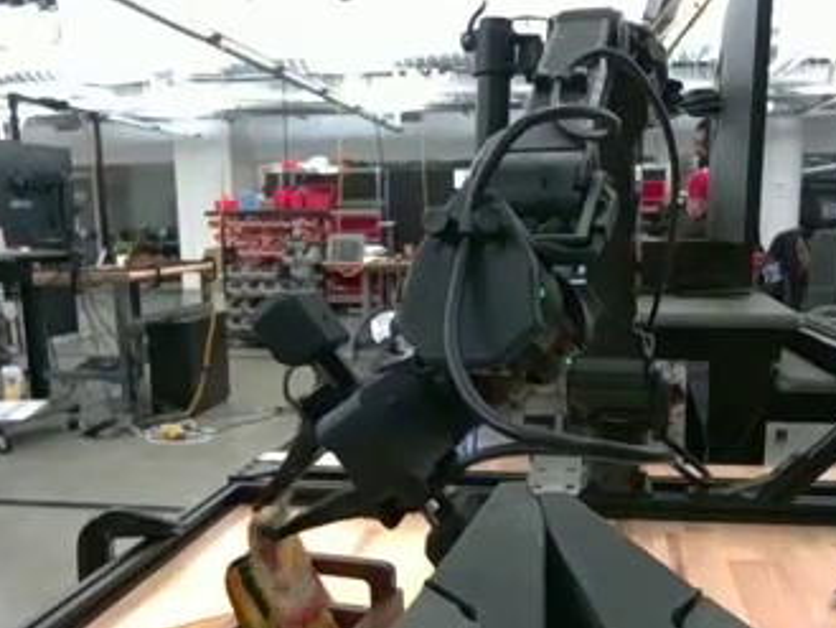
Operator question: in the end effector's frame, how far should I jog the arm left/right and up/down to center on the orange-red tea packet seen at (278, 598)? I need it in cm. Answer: Move the gripper 12.6 centimeters left and 23.1 centimeters down.
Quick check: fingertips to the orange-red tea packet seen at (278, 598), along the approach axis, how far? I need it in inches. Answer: 12.4 inches ahead.
